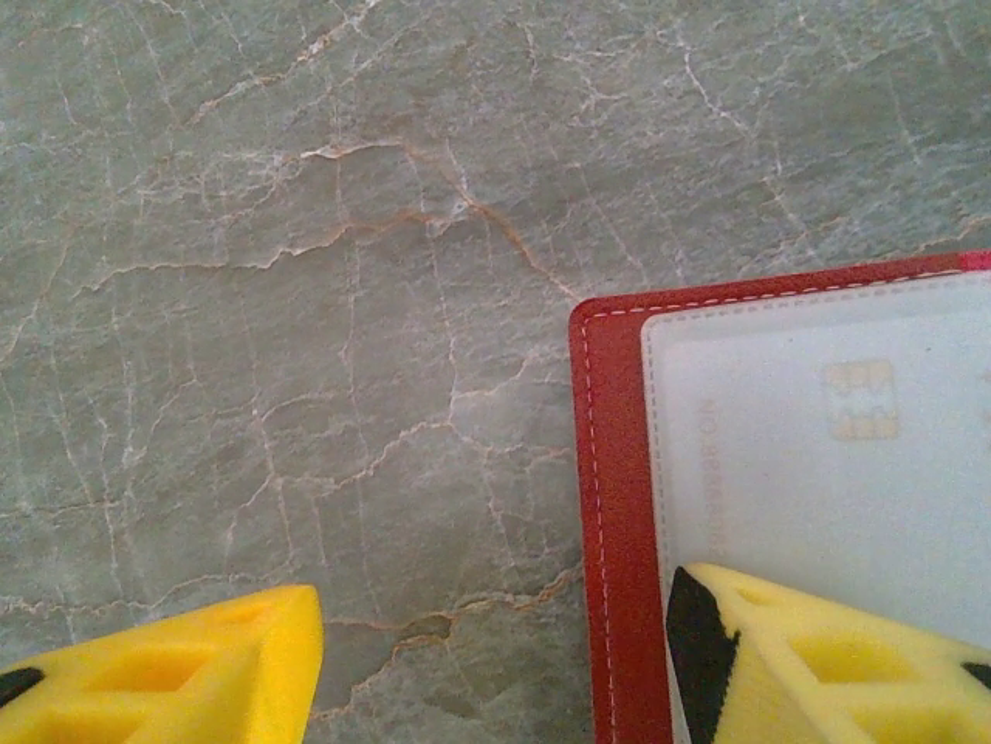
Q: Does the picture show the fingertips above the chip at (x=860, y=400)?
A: No.
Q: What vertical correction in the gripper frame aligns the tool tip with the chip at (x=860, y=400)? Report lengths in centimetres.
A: It's 2.9 cm up.
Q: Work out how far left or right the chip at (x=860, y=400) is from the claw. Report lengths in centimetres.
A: I'd say 5.4 cm to the right.
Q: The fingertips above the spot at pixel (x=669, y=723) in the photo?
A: Yes.
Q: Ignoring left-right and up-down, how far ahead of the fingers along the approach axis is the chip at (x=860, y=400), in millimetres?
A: Roughly 11 mm.
